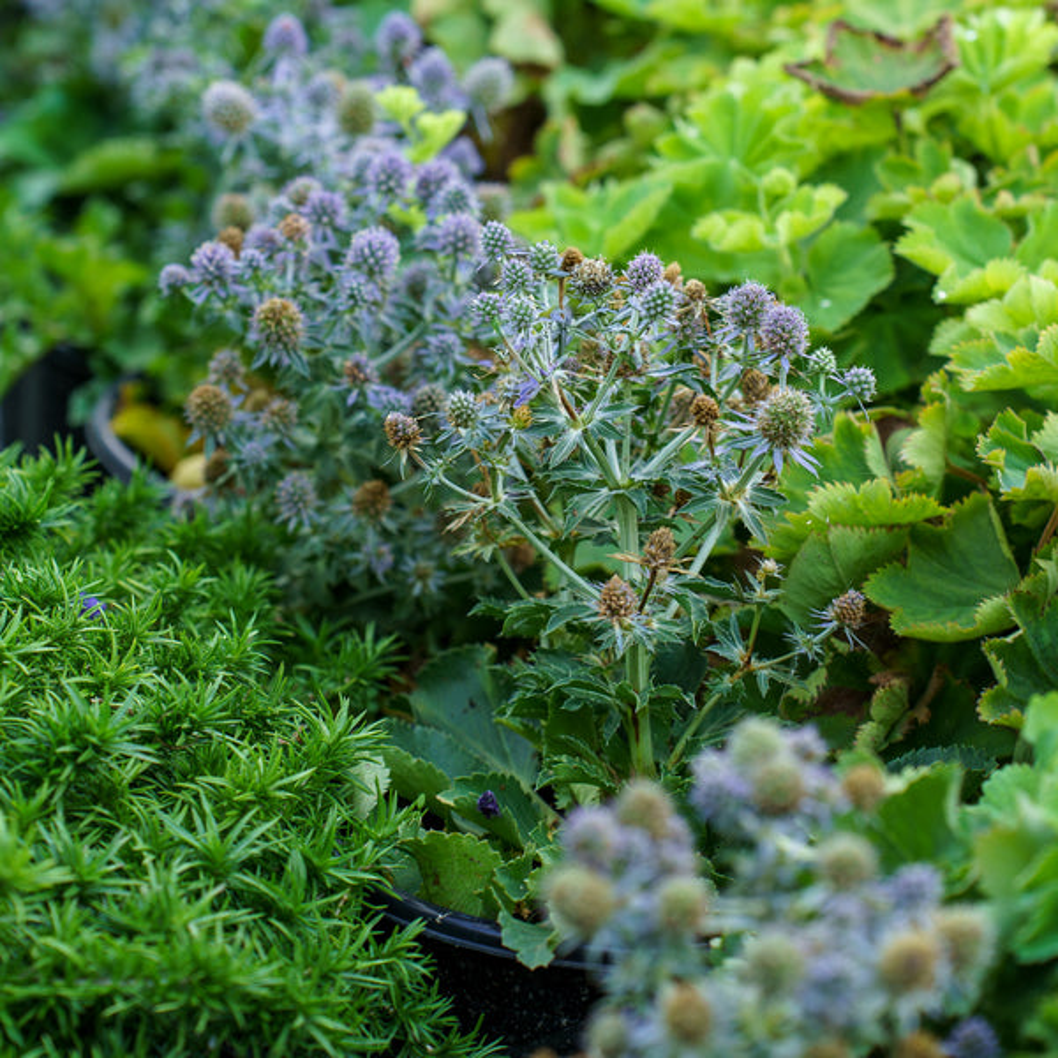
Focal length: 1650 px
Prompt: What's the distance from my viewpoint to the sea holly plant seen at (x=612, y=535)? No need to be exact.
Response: About 26 inches

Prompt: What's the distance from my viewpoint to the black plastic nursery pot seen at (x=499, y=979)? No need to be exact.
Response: About 26 inches

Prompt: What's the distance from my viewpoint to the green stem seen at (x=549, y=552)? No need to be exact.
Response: About 26 inches

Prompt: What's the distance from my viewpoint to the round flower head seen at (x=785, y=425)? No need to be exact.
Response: About 24 inches

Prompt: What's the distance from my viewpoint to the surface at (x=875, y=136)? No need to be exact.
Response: About 38 inches

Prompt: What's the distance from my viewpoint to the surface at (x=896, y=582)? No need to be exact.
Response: About 27 inches

